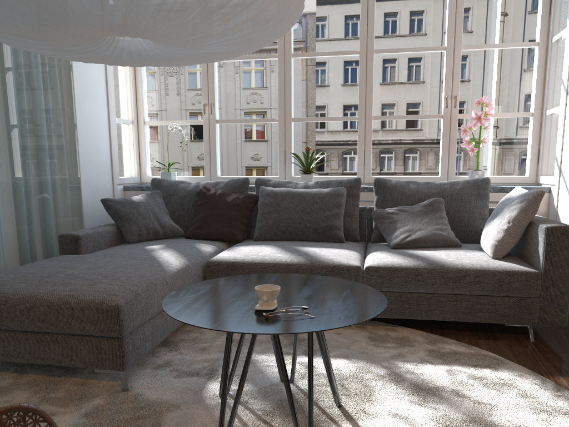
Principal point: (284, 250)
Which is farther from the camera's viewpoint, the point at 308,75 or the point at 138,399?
the point at 308,75

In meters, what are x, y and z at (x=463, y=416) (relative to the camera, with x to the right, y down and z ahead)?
(0.69, 0.64, 1.89)

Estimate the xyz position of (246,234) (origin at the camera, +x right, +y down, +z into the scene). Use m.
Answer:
(-0.30, -0.12, 3.90)

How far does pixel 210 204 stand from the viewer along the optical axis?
368 centimetres

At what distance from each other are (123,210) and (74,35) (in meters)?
1.82

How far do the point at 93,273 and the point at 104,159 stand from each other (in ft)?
6.01

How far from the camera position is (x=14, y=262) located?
3.03 meters

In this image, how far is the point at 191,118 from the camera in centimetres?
6212

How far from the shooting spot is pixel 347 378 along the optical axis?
2241 mm

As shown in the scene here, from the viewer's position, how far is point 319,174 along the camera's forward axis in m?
59.8

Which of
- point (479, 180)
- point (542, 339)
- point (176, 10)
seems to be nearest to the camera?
point (176, 10)

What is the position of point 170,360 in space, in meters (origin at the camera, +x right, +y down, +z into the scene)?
(-0.57, 0.55, 2.46)

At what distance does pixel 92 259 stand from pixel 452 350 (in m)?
2.06

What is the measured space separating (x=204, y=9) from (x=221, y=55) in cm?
55

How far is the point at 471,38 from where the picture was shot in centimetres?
5099

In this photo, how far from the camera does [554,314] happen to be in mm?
2669

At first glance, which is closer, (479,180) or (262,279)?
(262,279)

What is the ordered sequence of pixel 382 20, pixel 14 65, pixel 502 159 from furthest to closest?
pixel 382 20, pixel 502 159, pixel 14 65

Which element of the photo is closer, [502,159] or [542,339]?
[542,339]

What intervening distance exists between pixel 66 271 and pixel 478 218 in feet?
8.71

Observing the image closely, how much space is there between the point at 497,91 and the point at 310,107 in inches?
801

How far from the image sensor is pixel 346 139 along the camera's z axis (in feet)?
191

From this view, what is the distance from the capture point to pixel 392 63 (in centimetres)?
5480
